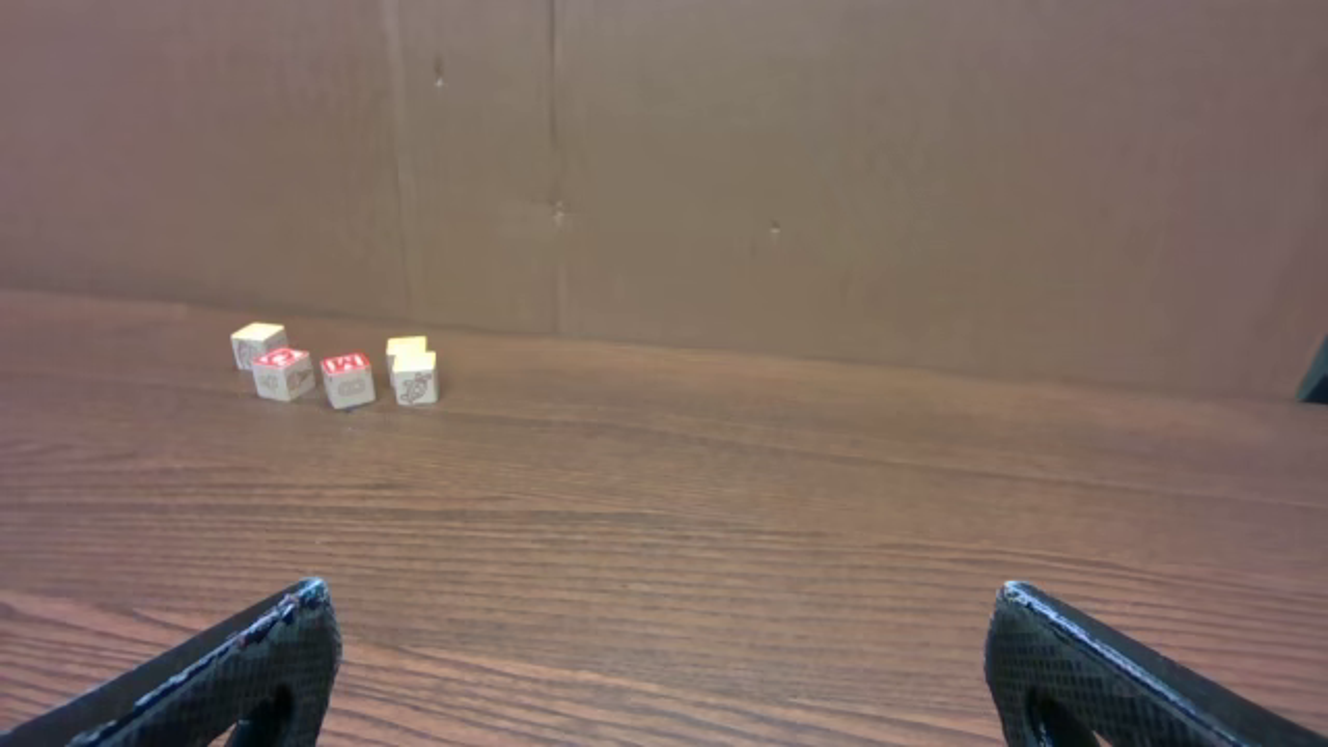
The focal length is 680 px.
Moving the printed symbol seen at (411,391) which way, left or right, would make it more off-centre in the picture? left
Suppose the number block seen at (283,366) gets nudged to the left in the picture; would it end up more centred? no
